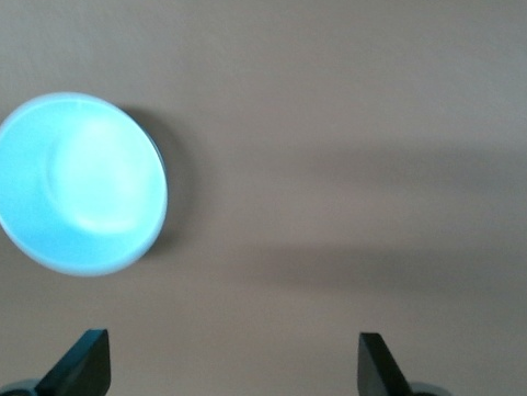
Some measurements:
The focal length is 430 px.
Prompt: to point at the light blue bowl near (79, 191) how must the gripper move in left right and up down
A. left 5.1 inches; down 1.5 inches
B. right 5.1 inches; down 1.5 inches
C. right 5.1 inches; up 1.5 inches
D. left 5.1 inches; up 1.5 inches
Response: D

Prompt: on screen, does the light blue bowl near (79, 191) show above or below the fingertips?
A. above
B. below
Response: A

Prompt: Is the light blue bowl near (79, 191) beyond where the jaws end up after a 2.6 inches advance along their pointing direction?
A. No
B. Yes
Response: B

